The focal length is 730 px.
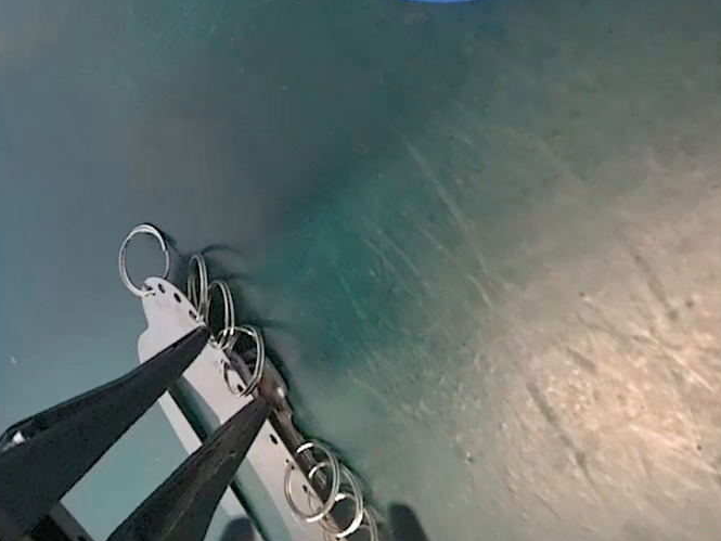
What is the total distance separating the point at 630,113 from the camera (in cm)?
15.0

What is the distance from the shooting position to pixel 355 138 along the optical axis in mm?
197

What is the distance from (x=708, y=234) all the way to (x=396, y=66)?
0.077 metres

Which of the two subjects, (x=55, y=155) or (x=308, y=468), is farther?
(x=55, y=155)

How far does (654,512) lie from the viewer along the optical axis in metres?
0.194

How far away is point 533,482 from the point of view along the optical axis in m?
0.214

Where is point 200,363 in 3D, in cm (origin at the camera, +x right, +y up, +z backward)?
(-6.2, -3.1, -28.3)

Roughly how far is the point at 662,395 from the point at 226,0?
0.483 ft

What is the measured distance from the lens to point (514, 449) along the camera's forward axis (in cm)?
21.3

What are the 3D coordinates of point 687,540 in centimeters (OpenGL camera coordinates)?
(7.6, -5.7, -19.1)

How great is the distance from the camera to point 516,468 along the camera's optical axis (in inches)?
8.49

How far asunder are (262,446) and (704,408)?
16.0cm

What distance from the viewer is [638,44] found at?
0.142 m

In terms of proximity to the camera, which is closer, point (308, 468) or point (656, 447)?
point (656, 447)

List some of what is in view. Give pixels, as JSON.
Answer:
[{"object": "keyring", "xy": [274, 473]}]

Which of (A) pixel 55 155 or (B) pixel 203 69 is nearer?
(B) pixel 203 69

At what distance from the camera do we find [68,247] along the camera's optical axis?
33.3cm

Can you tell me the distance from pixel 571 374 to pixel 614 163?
0.055 metres
